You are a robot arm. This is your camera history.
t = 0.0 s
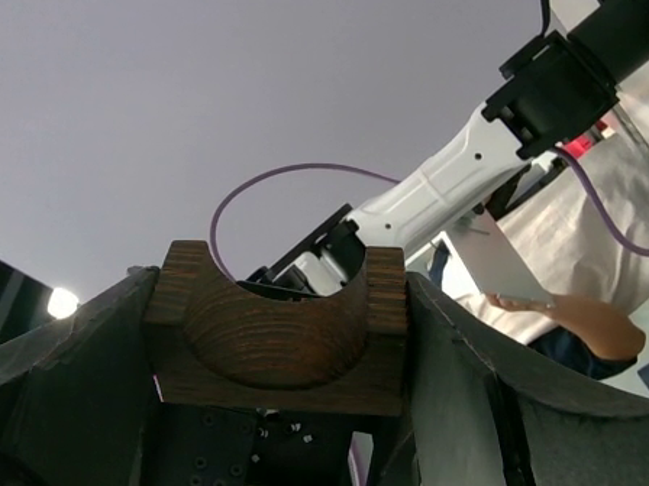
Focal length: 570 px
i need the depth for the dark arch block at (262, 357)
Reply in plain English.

The depth is 0.134 m.

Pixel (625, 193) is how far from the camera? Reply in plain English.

About 1.162 m.

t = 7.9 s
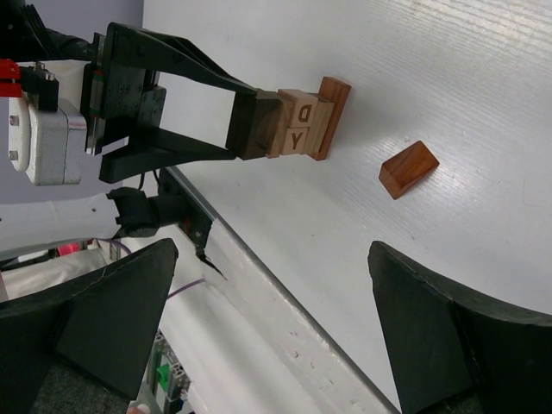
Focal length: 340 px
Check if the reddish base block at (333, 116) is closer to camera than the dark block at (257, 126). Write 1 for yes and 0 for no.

0

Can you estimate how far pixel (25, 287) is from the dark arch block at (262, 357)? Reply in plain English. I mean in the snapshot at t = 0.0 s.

roughly 2.694 m

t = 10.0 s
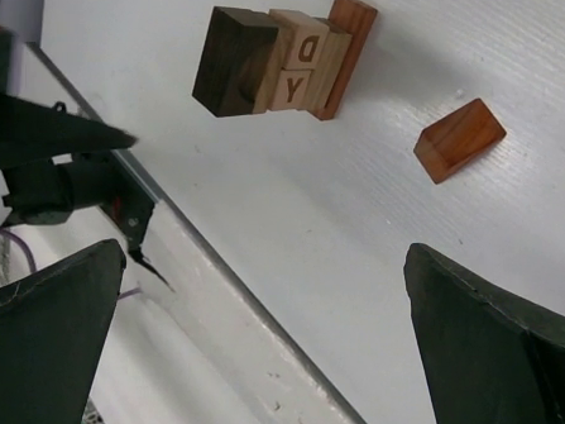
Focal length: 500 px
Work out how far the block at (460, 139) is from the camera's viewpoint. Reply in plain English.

That's 0.305 m.

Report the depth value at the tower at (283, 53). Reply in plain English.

Looks like 0.308 m.

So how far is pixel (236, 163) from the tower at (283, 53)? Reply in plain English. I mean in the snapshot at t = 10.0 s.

Best guess: 0.189 m.

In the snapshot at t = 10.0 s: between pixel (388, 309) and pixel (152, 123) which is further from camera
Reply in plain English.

Pixel (152, 123) is deeper.

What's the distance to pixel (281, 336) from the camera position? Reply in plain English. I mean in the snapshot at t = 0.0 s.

0.136 m or so.

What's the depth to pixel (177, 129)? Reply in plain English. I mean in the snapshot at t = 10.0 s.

Somewhere near 0.539 m.

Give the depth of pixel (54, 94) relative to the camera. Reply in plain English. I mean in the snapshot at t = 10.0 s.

It's roughly 0.713 m from the lens.

